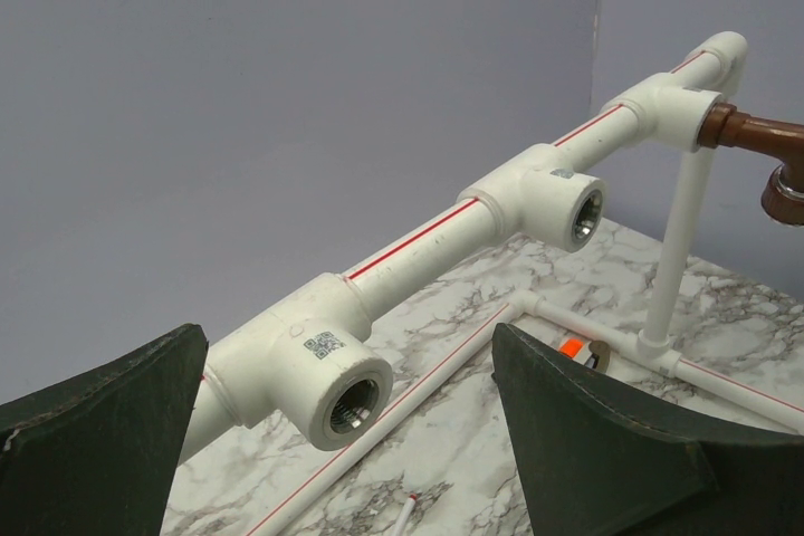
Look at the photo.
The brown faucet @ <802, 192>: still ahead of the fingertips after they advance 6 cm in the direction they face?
Yes.
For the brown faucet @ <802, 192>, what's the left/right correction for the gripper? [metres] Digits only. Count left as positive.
-0.259
